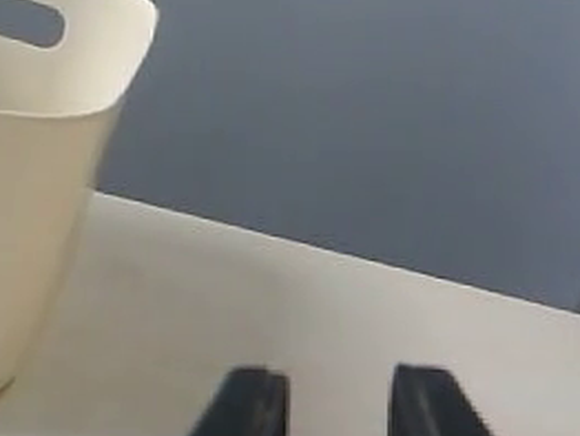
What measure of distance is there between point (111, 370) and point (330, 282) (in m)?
0.188

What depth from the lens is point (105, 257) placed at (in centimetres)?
62.6

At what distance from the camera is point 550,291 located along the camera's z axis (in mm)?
1126

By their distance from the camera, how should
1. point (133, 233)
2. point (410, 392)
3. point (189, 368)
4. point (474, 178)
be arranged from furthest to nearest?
point (474, 178) → point (133, 233) → point (189, 368) → point (410, 392)

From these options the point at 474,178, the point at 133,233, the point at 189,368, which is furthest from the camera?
the point at 474,178

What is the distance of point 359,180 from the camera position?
105.3cm

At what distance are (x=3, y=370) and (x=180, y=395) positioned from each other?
3.44 inches

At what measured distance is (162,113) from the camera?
3.327 feet

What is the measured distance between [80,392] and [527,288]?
2.307ft

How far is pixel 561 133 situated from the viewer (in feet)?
3.435

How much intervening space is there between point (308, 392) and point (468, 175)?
0.540 m

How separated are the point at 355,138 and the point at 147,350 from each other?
1.696 feet

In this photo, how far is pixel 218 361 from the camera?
565 millimetres

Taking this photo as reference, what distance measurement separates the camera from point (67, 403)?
49.8 cm

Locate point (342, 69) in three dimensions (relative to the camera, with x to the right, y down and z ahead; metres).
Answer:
(0.048, -0.138, 1.003)

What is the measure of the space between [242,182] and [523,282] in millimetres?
312

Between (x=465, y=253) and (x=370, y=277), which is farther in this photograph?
(x=465, y=253)

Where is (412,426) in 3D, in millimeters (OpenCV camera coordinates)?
(11, 19, 102)

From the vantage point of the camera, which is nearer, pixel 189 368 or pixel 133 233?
pixel 189 368

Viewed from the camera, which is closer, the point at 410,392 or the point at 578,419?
the point at 410,392

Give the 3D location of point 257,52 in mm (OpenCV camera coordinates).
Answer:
(-29, -152, 992)

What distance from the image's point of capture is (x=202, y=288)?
627mm

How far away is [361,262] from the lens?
28.31 inches
